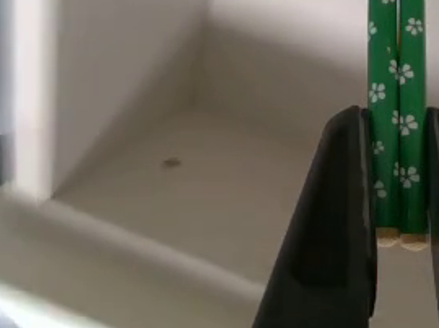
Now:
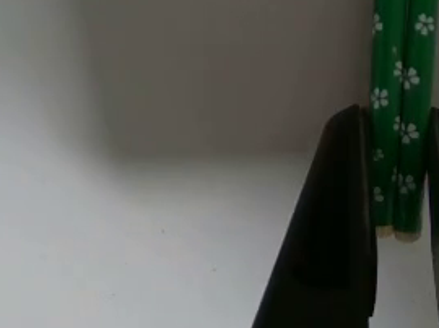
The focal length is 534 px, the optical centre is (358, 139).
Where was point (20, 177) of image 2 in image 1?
out of view
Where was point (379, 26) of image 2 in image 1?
moved
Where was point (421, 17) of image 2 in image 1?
moved
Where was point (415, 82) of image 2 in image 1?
moved
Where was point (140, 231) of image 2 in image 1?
out of view
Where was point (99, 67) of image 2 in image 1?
out of view
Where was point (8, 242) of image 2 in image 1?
out of view
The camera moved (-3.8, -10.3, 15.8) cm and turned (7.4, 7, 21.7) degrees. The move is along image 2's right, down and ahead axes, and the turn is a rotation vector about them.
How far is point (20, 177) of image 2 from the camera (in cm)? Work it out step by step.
Match in image 1: out of view, so can't triangulate
Depth by eye: about 13.5 cm
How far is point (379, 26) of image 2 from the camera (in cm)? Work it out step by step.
Match in image 1: it moved, so can't triangulate
Depth by eye: about 12.1 cm
